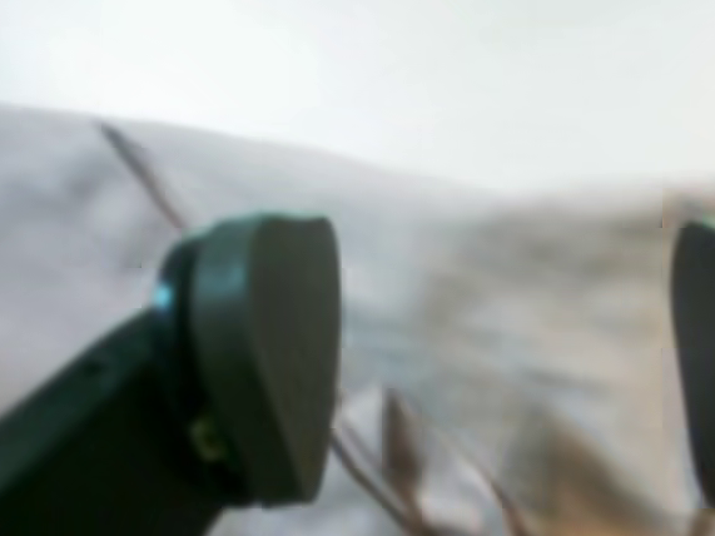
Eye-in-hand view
Q1. Depth estimate for the point at (95,440), please.
A1. The camera is 71 mm from the point at (95,440).

Q2. Depth-wise, which is further back, the point at (461,158) or the point at (192,378)?
A2. The point at (461,158), it's more distant.

Q3. Which one is more distant from the lens: the point at (422,97) or the point at (118,426)?
A3. The more distant is the point at (422,97).

Q4. The point at (143,446) and the point at (278,104): which is further from the camera?
A4. The point at (278,104) is further away.

